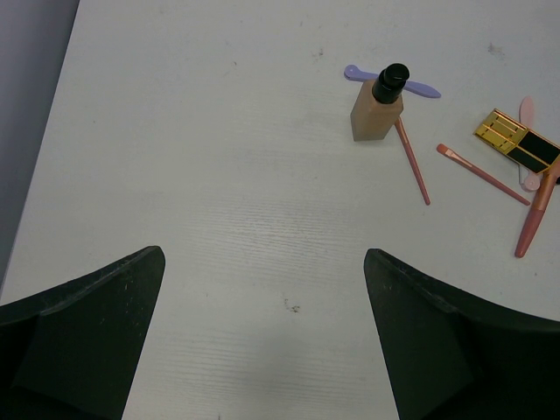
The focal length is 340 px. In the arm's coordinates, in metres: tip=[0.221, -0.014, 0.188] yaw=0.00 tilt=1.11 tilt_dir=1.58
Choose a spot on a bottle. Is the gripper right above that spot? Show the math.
Bottle: at (378, 109)
Spot straight below the gripper: (271, 276)
Error right in the image ≈ 0.091 m
Error up in the image ≈ 0.136 m
Image right, in the arm's axes = (cos(yaw), sin(yaw)) = (cos(0.00), sin(0.00)) = (1.000, 0.000)
Image up, in the arm's axes = (-sin(yaw), cos(yaw)) = (0.000, 1.000)
Move = error right · image right + error up · image up = 0.091 · (1.000, 0.000) + 0.136 · (0.000, 1.000) = (0.091, 0.136) m
New position = tip + move = (0.221, -0.014) + (0.091, 0.136) = (0.312, 0.122) m
Length of the move = √(0.091² + 0.136²) = 0.164 m
Lined up (within 0.02 m)? 0.164 ≥ 0.02, so no
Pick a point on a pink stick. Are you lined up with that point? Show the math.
Pink stick: at (412, 162)
Spot straight below the gripper: (271, 276)
Error right in the image ≈ 0.141 m
Error up in the image ≈ 0.114 m
Image right, in the arm's axes = (cos(yaw), sin(yaw)) = (cos(0.00), sin(0.00)) = (1.000, 0.000)
Image up, in the arm's axes = (-sin(yaw), cos(yaw)) = (0.000, 1.000)
Move = error right · image right + error up · image up = 0.141 · (1.000, 0.000) + 0.114 · (0.000, 1.000) = (0.141, 0.114) m
New position = tip + move = (0.221, -0.014) + (0.141, 0.114) = (0.362, 0.100) m
Length of the move = √(0.141² + 0.114²) = 0.181 m
Lined up (within 0.02 m)? 0.181 ≥ 0.02, so no
